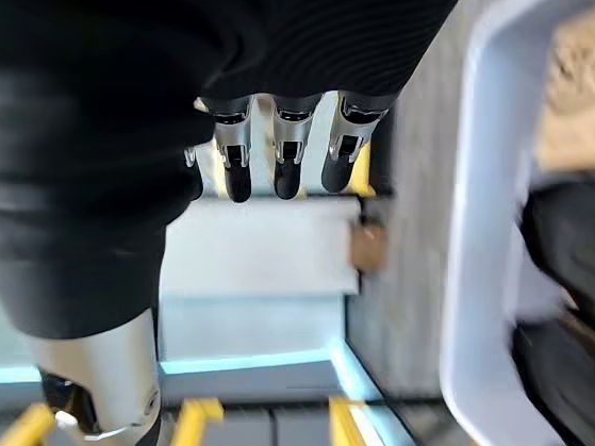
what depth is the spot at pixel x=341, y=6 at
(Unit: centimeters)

6.7 centimeters

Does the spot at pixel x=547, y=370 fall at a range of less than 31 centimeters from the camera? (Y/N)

N

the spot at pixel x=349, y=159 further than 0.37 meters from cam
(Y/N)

N

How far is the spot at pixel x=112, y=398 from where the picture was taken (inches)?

2.6 inches

